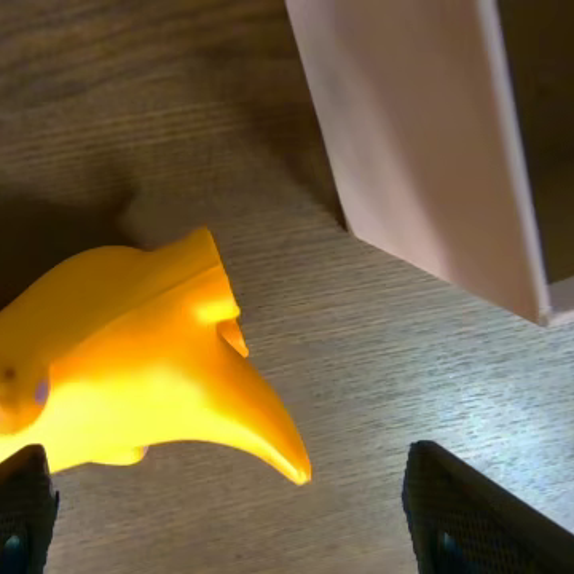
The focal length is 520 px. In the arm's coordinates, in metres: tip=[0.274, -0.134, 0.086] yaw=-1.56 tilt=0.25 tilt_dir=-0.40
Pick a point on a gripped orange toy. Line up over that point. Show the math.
Gripped orange toy: at (102, 372)
Spot straight below the gripper: (215, 382)
Error right in the picture ≈ -0.028 m
Error up in the picture ≈ 0.003 m
Picture right, in the arm's axes = (cos(yaw), sin(yaw)) = (cos(-1.56), sin(-1.56)) = (0.011, -1.000)
Picture up, in the arm's axes = (-sin(yaw), cos(yaw)) = (1.000, 0.011)
Move = error right · picture right + error up · picture up = -0.028 · (0.011, -1.000) + 0.003 · (1.000, 0.011) = (0.003, 0.028) m
Target = tip + move = (0.274, -0.134) + (0.003, 0.028) = (0.277, -0.106) m
Distance to move = √(0.003² + 0.028²) = 0.028 m
Lined up already (within 0.02 m)? 0.028 ≥ 0.02, so no
